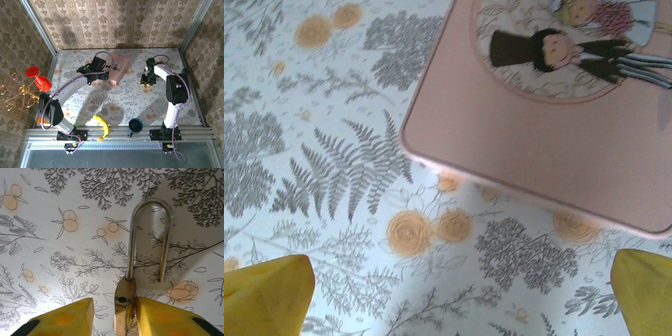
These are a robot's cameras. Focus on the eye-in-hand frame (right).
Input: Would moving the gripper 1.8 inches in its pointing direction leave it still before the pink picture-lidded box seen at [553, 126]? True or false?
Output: true
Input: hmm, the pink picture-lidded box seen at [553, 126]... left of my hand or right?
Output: right
